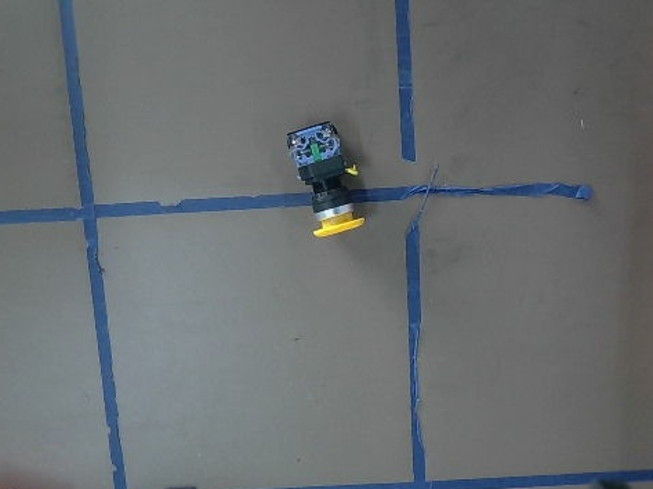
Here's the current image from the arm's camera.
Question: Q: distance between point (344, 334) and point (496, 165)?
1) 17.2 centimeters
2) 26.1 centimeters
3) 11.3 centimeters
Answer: 1

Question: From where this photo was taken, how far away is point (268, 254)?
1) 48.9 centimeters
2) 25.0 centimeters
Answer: 1

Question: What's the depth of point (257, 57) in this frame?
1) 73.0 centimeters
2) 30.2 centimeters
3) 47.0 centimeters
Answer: 3

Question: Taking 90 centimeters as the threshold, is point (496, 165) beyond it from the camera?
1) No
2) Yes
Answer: 1

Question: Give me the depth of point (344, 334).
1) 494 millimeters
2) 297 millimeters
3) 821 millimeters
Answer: 1

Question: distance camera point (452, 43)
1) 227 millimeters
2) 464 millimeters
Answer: 2

